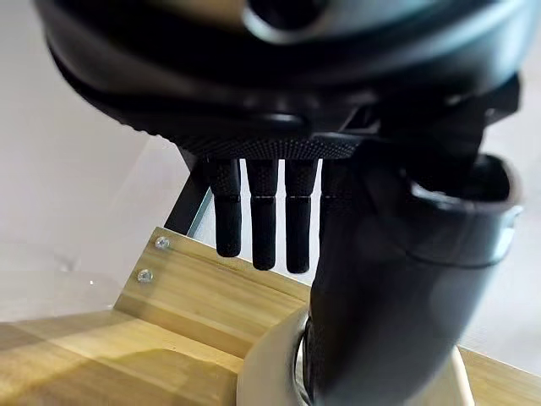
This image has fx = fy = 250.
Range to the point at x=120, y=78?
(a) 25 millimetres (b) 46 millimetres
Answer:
(b)
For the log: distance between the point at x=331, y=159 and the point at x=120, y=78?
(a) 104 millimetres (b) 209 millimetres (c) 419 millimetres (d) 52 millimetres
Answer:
(d)
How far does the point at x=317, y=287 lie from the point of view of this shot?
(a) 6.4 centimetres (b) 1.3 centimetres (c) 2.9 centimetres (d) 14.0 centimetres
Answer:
(a)
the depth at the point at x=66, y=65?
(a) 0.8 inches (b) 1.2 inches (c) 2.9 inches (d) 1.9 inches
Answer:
(d)
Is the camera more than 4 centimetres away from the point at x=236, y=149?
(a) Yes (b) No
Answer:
(a)
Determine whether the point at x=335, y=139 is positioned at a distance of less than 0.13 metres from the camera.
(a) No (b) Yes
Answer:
(b)
